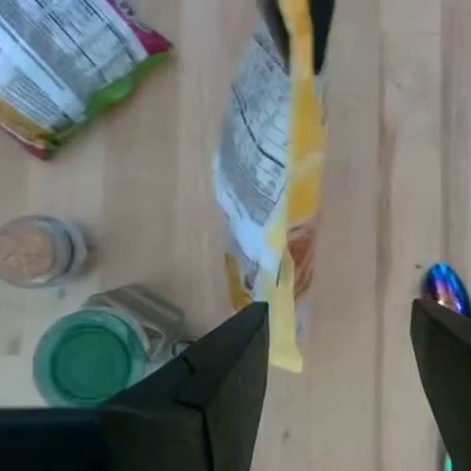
How far is the yellow ramen packet from where the fingertips are?
Answer:
1.6 inches
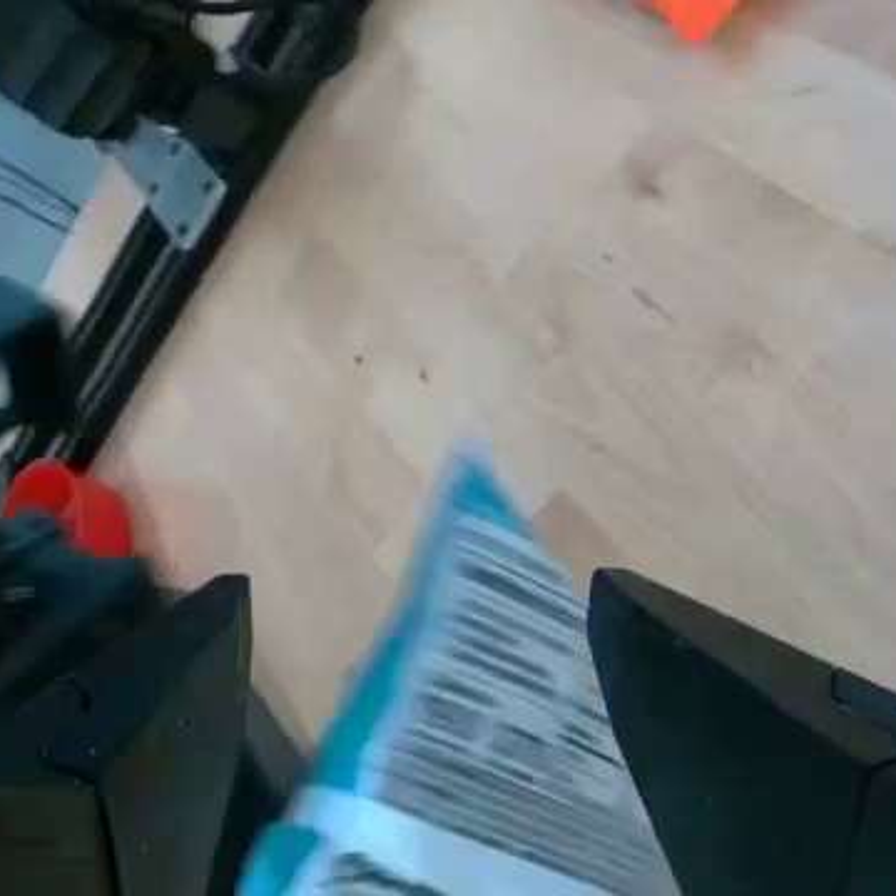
How far is the blue-and-white food packet from where the fingertips are?
Answer:
2.0 inches
